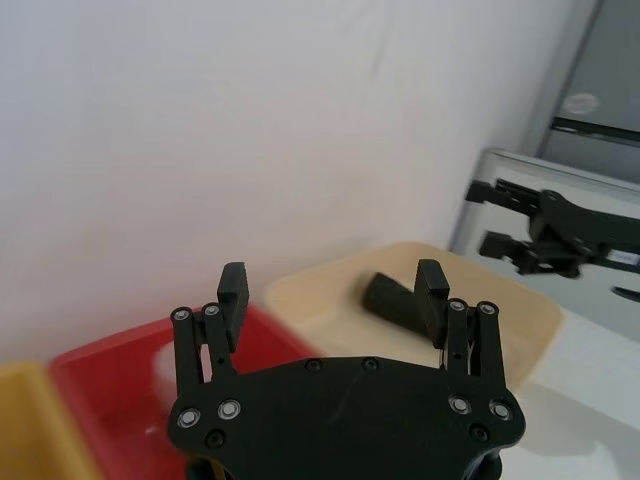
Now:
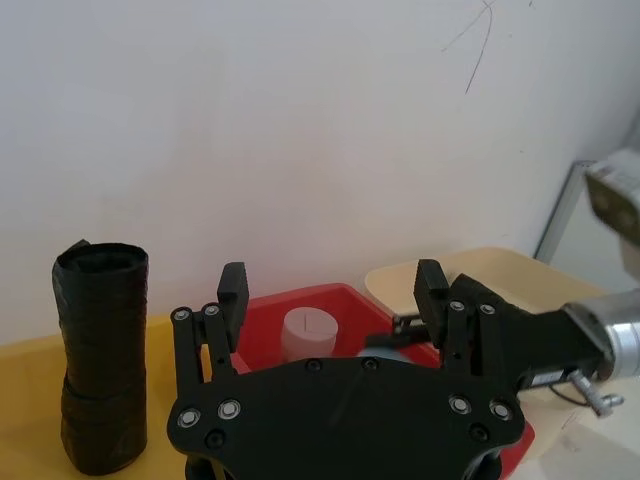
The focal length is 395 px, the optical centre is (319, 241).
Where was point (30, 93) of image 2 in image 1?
out of view
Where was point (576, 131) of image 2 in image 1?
[484, 121]
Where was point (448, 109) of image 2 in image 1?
[351, 97]
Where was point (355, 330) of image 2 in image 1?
[254, 353]
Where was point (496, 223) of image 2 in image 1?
[411, 217]
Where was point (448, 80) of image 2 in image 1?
[349, 65]
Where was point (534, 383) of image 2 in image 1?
hidden
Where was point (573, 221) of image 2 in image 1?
[485, 211]
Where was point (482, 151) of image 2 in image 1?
[391, 143]
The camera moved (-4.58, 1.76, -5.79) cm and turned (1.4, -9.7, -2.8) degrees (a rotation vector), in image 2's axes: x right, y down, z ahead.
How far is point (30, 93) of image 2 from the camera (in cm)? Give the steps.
Match in image 1: out of view, so can't triangulate
Depth by eye: about 26.2 cm
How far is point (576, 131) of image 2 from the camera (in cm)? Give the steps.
Match in image 1: (484, 121)
Lens distortion: small
With the camera's turn undone = (484, 121) rotated by (-1.4, 9.7, 2.8) degrees = (574, 131)
Shift in x = 574 - 576 = -2 px, too small to triangulate
Depth by eye: about 75.4 cm
